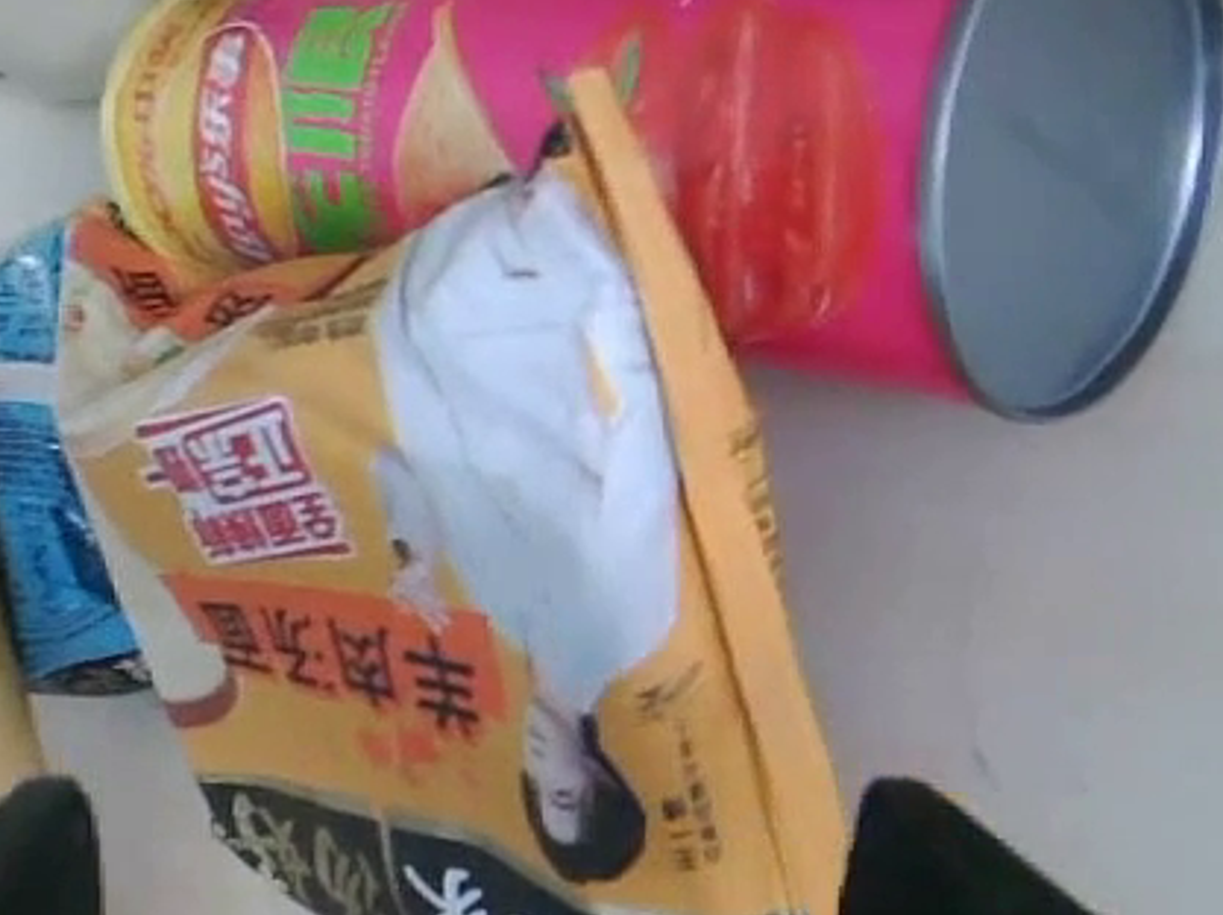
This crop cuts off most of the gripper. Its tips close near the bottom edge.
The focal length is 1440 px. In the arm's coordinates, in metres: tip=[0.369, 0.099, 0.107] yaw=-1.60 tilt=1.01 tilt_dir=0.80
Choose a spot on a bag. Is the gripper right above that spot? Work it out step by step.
Bag: pixel (482, 646)
Going straight down, the gripper lands at: (1104, 889)
Offset right in the image: about -0.052 m
Offset up in the image: about 0.029 m
Image right, in the arm's axes = (cos(yaw), sin(yaw)) = (cos(-1.60), sin(-1.60)) = (-0.029, -1.000)
Image up, in the arm's axes = (-sin(yaw), cos(yaw)) = (1.000, -0.029)
Move = offset right * image right + offset up * image up = -0.052 * (-0.029, -1.000) + 0.029 * (1.000, -0.029) = (0.031, 0.051) m
Goal = tip + move = (0.369, 0.099) + (0.031, 0.051) = (0.400, 0.150) m
Length of the move = sqrt(0.031^2 + 0.051^2) = 0.060 m
Lined up (within 0.02 m)? 0.060 >= 0.02, so no
